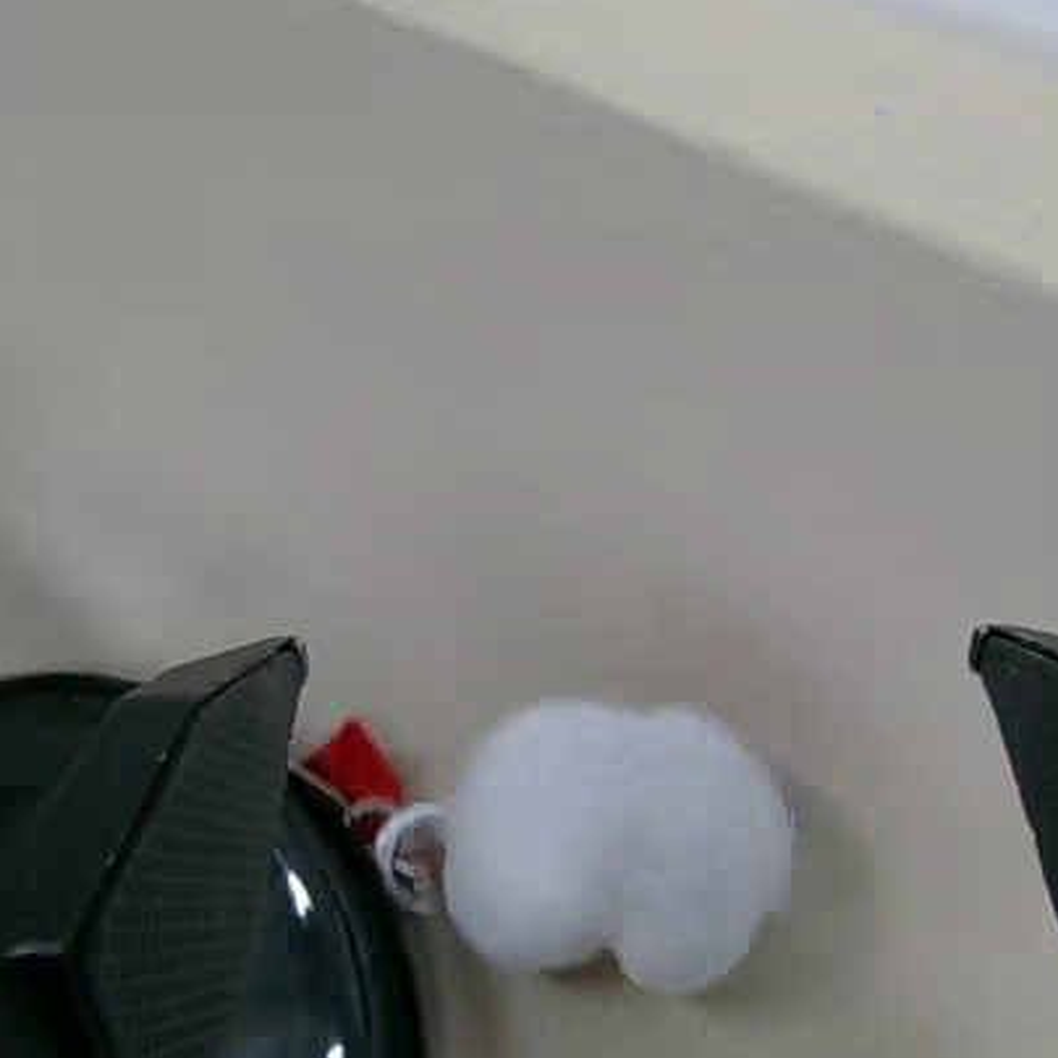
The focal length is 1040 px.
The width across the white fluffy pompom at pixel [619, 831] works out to 0.045 m.
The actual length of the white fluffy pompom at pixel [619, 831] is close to 0.064 m.
